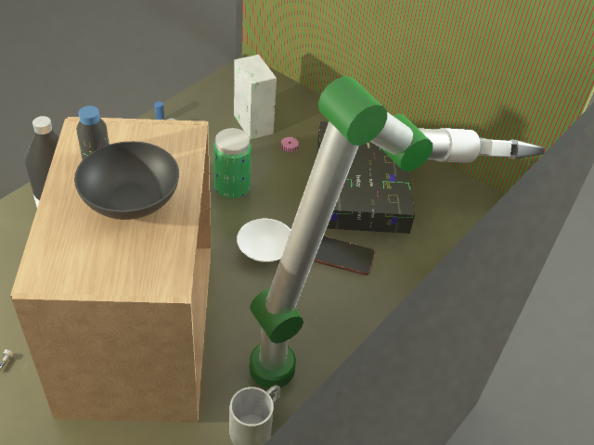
How far is the mug at column 251, row 413 from me, looking through this camera? [meters] Answer in JSON. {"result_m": 1.2}
Distance, the bottle at column 91, row 131 to the bowl at column 263, row 239? [meters] Answer in JSON. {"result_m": 0.5}
I want to know how far the jar at column 232, row 162 is from the camera. [meters] Answer in JSON. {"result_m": 1.5}
Between the jar at column 232, row 162 and the point at column 566, row 74, what's the distance? [meters] Answer in JSON. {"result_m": 0.7}
Depth reading at the bowl at column 263, row 239? [meters] Answer in JSON. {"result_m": 1.5}
Give me the depth of the point at column 586, row 133. [meters] Answer in JSON. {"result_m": 1.2}
